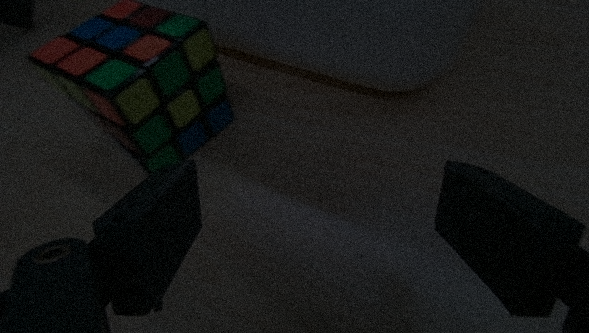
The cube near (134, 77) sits 11.5 centimeters from the camera.
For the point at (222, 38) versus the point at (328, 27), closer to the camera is the point at (328, 27).
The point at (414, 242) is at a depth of 12.8 centimeters.
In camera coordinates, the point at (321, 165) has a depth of 15.3 centimeters.
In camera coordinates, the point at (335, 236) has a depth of 13.1 centimeters.
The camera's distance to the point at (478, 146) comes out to 15.4 centimeters.
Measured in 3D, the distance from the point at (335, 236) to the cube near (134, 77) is 10.4 centimeters.
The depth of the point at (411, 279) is 11.9 centimeters.
